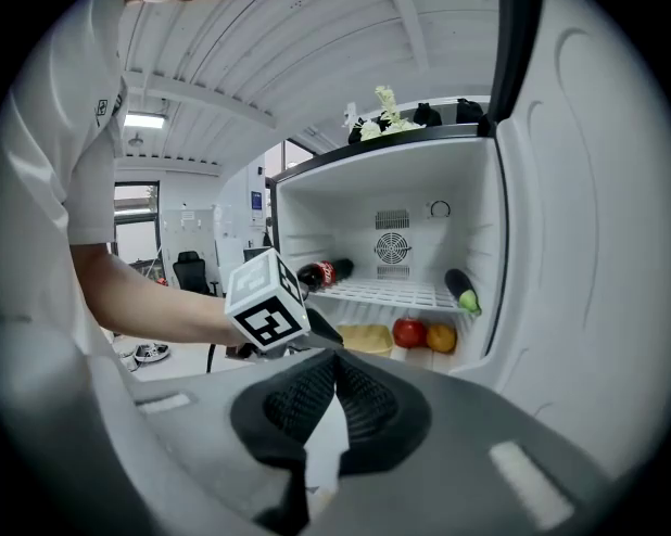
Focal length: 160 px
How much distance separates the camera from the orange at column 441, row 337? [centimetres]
about 31.9 centimetres
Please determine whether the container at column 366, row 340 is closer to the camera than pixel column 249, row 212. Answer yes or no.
yes
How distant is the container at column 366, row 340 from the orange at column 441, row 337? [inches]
about 7.4 inches
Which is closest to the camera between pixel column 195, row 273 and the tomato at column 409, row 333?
the tomato at column 409, row 333
